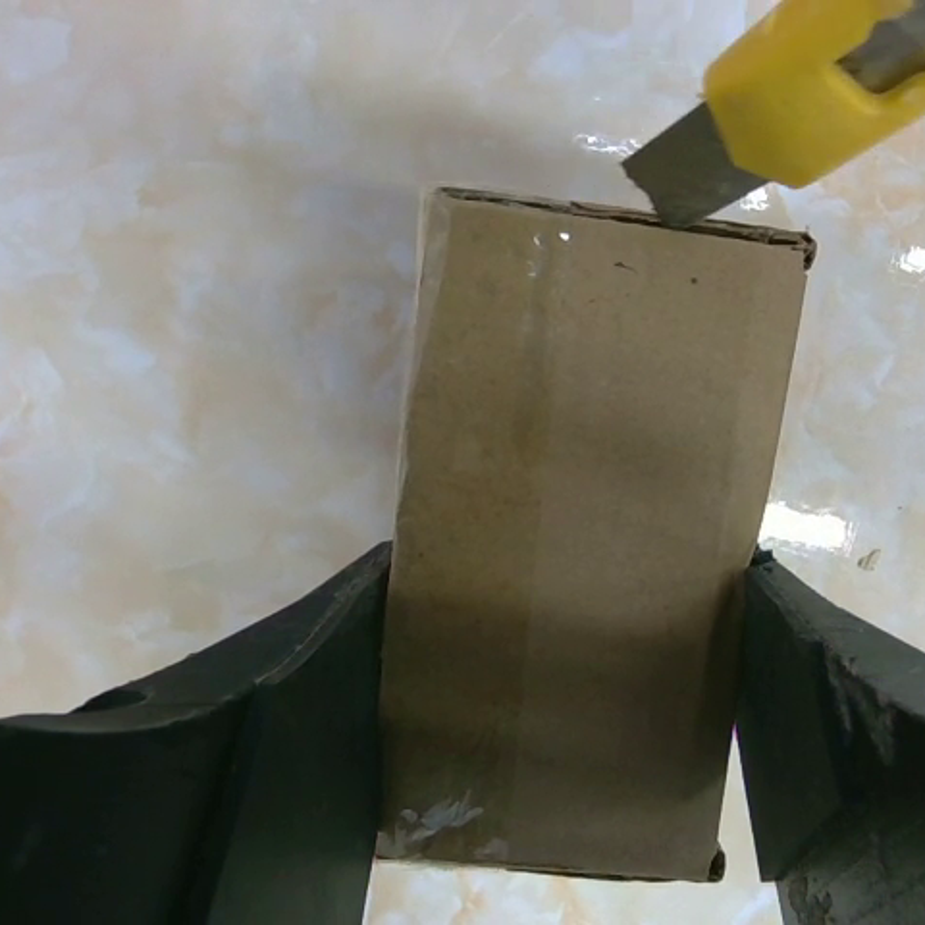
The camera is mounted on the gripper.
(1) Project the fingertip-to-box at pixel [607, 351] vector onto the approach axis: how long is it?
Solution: 0.6 centimeters.
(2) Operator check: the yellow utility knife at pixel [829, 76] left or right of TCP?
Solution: Right.
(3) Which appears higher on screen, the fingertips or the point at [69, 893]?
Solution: The fingertips.
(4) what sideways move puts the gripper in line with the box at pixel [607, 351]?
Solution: Right by 0.6 centimeters.
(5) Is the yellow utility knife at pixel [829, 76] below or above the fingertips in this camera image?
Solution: Above.
